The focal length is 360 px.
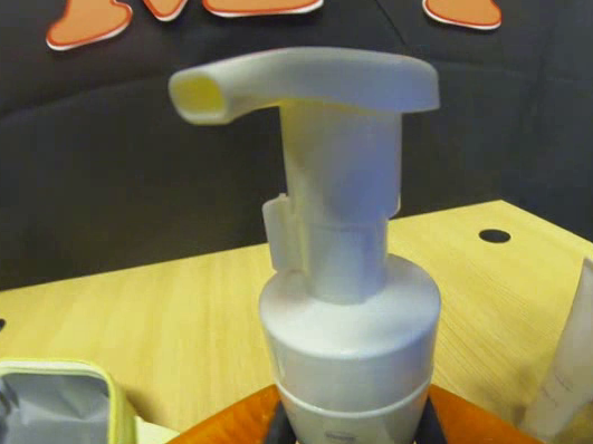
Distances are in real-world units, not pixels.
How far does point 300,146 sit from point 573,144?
2.853 ft

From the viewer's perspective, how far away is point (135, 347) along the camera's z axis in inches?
15.67

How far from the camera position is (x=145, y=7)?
375 mm

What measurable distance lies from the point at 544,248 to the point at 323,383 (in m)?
0.560

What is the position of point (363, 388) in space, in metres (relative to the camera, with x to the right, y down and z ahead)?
(0.015, 0.045, 0.076)

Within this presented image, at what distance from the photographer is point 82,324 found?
1.457 ft

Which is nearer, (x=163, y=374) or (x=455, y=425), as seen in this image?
(x=455, y=425)

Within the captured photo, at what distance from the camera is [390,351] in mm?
72

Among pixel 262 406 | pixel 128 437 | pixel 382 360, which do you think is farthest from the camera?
pixel 128 437

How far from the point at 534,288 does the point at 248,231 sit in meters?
0.452

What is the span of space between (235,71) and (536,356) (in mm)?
388

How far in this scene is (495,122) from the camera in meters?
0.586

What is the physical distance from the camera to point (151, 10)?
1.241 ft

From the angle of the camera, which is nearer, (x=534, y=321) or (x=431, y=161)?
(x=534, y=321)

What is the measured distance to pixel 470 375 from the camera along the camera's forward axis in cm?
28.3

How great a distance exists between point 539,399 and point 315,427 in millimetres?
199

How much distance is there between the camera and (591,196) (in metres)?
0.690

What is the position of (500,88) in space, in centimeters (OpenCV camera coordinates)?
(37.3, -29.7, 55.3)

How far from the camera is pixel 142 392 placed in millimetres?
325

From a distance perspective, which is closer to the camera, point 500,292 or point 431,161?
point 500,292

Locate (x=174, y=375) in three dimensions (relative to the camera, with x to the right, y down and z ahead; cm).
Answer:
(-14.3, 18.9, 35.0)

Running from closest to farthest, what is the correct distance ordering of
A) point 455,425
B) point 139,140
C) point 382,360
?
point 382,360
point 455,425
point 139,140

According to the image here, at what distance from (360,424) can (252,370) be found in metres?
0.294
